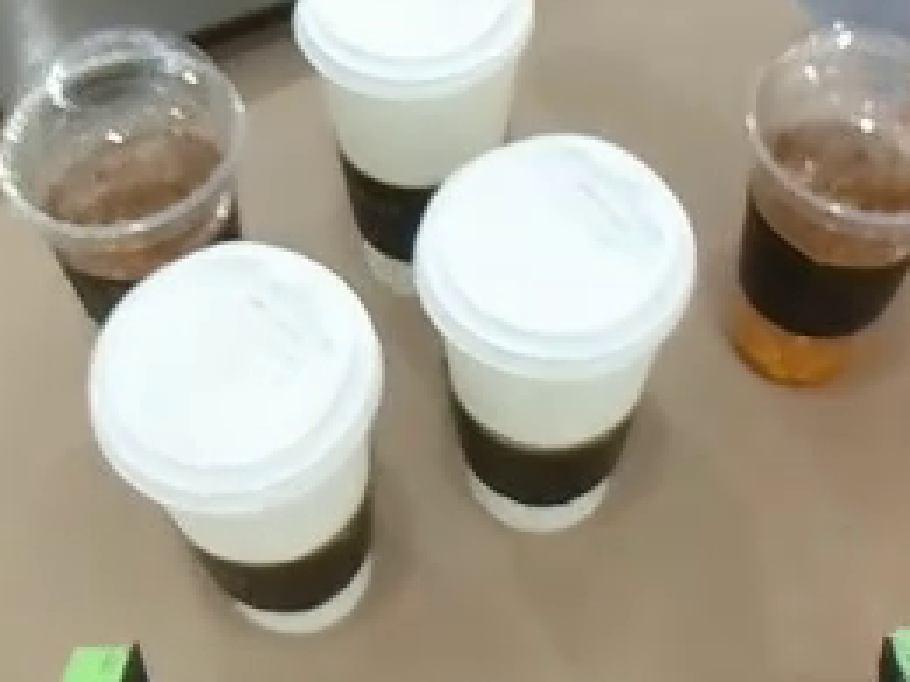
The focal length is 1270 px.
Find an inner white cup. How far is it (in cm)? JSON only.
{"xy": [411, 19], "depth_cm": 45.2}
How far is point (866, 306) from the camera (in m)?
0.50
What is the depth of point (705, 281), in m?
0.59
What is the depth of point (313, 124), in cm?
64.4
